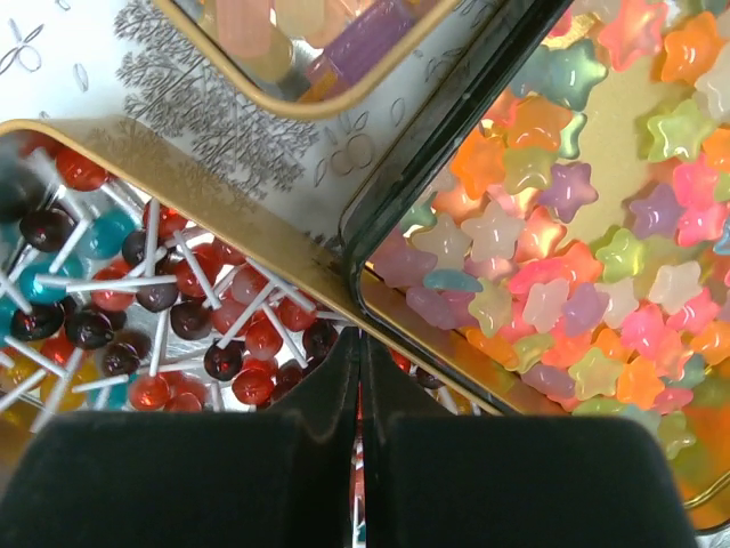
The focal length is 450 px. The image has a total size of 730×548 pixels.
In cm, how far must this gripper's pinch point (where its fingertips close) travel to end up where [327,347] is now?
1.5

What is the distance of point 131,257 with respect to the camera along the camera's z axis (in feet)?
0.472

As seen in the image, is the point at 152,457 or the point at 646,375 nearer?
the point at 152,457

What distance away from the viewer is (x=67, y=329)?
15.0 cm

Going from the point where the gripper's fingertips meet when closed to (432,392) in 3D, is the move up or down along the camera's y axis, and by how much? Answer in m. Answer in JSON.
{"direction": "down", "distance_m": 0.023}

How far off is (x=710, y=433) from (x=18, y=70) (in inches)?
10.89

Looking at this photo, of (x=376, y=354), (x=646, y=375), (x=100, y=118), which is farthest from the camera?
(x=646, y=375)

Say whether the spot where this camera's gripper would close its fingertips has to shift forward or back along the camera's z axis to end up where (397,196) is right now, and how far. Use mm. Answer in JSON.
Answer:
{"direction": "back", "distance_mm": 33}

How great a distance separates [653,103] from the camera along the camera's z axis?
0.148 meters

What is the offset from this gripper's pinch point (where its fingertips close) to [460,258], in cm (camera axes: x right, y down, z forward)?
(3.5, -2.6, 1.0)

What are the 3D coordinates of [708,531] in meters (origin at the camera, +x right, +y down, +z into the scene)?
(0.122, 0.090, 0.158)

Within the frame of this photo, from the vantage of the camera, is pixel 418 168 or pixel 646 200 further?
pixel 646 200

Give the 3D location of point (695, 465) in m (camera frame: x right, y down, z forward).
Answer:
(0.130, 0.073, 0.174)

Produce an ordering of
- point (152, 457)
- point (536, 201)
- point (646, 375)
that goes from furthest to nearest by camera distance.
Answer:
1. point (646, 375)
2. point (536, 201)
3. point (152, 457)

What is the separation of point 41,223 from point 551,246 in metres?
0.170

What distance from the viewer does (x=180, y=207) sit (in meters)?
0.113

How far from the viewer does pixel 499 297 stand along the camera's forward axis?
0.165 metres

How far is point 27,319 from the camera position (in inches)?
5.73

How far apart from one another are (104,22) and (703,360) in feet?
0.816

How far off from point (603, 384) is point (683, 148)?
0.092 m

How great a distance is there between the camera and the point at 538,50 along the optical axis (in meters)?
0.138

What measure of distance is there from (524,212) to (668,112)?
58 millimetres

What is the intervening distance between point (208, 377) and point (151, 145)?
0.082m

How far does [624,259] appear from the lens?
166mm

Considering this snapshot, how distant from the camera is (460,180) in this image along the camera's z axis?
15.0 cm

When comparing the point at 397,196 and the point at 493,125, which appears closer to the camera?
the point at 397,196

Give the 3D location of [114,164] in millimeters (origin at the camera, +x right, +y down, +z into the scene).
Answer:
(-61, -28, 109)
